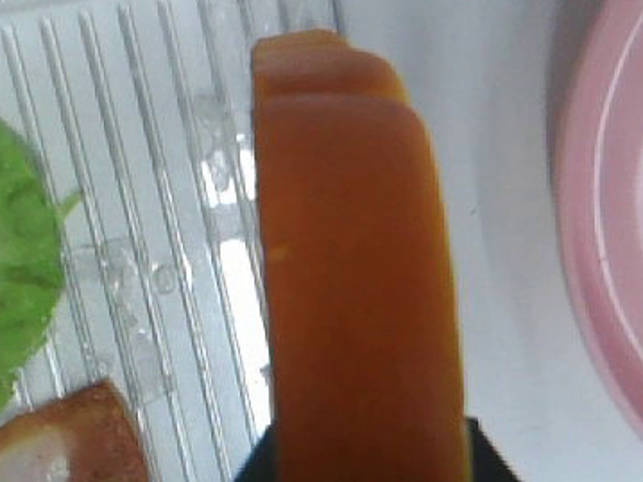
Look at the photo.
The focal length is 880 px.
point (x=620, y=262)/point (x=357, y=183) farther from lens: Point (x=620, y=262).
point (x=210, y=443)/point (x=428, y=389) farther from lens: Point (x=210, y=443).
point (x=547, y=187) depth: 26 centimeters.
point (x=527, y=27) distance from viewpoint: 25 centimeters.
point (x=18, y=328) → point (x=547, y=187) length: 16 centimeters.
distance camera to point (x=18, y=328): 26 centimeters.
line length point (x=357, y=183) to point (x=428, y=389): 2 centimeters.
